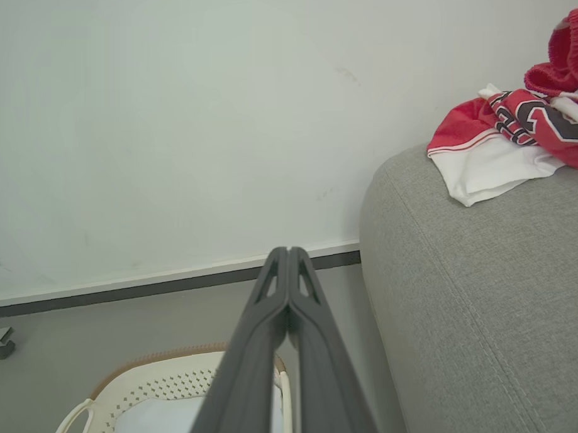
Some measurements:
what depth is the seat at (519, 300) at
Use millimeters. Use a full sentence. From where the picture was taken, the seat at (519, 300) is about 210 mm away.
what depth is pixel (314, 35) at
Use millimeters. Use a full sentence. From where the picture was taken, pixel (314, 35) is about 501 mm away.
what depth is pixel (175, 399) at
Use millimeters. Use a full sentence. From where the picture was taken, pixel (175, 399) is about 496 mm away.
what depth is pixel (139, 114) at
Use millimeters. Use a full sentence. From where the picture was taken, pixel (139, 114) is about 564 mm away.
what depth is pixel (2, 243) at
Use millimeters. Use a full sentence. From where the picture was taken, pixel (2, 243) is about 717 mm away.
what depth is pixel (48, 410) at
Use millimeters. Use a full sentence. From where the picture was taken, pixel (48, 410) is about 577 mm away.
